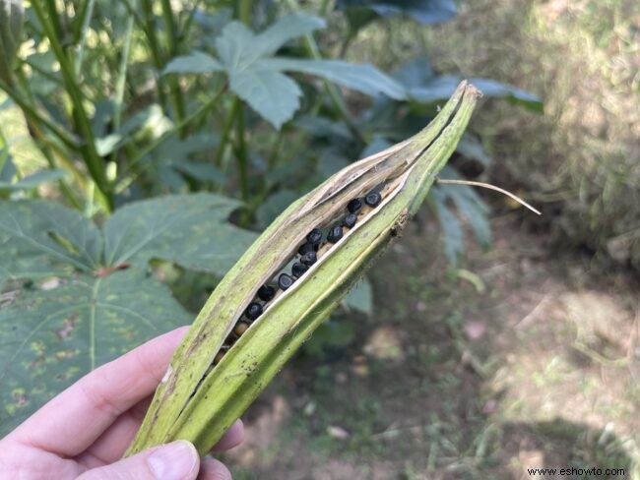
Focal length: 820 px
<question>The large green seed pod at pixel (x=306, y=301) — how long is it in metres?</question>
<answer>0.171 m</answer>
